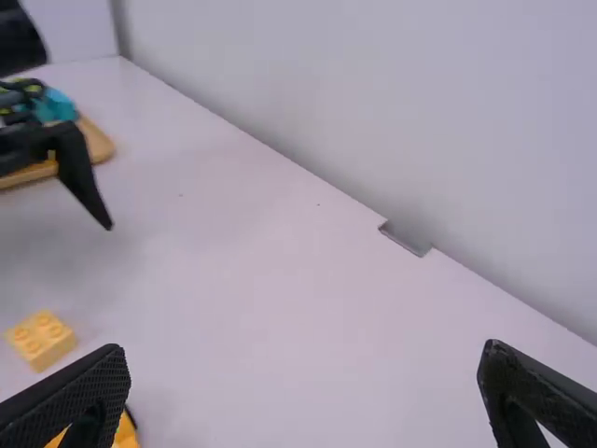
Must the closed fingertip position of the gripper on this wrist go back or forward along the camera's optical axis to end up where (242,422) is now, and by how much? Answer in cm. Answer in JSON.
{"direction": "forward", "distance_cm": 17.1}

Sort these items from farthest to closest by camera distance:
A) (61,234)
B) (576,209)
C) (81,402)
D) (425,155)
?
(425,155), (61,234), (576,209), (81,402)

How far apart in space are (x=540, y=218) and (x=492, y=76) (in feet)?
0.503

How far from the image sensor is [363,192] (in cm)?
52.3

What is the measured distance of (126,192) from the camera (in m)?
0.448

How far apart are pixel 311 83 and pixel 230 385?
15.83 inches

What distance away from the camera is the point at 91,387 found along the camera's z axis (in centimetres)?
8.0

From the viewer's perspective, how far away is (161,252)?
38.1cm

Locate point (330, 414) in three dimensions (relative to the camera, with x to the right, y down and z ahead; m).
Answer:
(0.024, 0.143, 0.279)

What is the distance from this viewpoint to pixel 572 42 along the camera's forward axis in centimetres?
30.6

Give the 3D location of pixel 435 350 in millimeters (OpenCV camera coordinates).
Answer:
(125, 113, 337)

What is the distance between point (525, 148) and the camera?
36.0cm

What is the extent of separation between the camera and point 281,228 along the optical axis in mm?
438

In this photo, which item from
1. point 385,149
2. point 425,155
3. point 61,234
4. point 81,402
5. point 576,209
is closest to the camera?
point 81,402

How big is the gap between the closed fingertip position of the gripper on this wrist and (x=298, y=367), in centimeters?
22.6

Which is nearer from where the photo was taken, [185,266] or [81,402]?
[81,402]

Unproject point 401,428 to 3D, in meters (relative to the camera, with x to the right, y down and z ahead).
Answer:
(0.078, 0.154, 0.278)

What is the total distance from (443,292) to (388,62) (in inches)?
10.59

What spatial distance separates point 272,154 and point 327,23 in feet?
0.649

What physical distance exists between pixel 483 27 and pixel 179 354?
0.404 meters

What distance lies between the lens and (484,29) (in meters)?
0.344

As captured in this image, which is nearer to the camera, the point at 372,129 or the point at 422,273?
the point at 422,273

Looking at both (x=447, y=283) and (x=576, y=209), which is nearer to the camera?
(x=576, y=209)

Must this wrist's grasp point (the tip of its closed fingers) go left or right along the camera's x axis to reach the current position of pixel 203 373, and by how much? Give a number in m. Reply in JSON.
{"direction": "left", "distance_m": 0.077}

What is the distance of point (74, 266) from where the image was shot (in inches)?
13.83

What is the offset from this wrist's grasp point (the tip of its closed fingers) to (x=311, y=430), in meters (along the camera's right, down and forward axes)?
(0.008, 0.114, 0.173)

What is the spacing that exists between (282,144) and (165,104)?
0.236 metres
